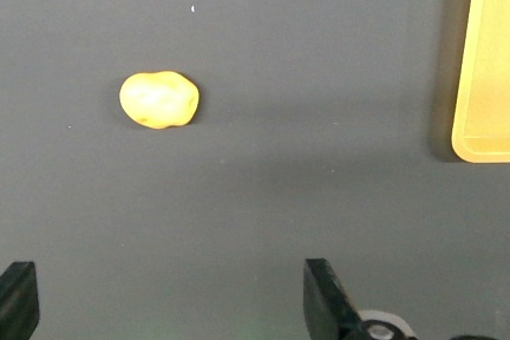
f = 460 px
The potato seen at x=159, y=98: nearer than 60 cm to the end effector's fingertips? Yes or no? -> yes
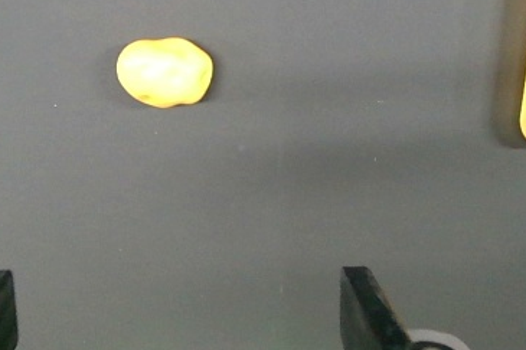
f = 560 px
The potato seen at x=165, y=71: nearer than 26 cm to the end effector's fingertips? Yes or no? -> no
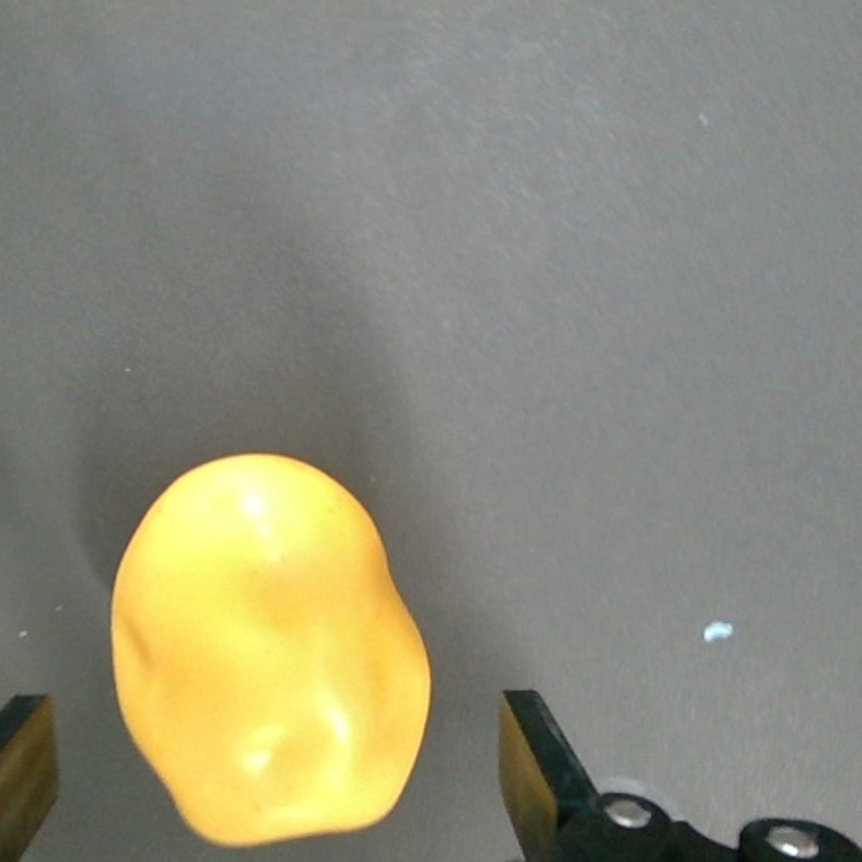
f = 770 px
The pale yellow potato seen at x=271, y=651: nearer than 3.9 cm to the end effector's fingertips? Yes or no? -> yes
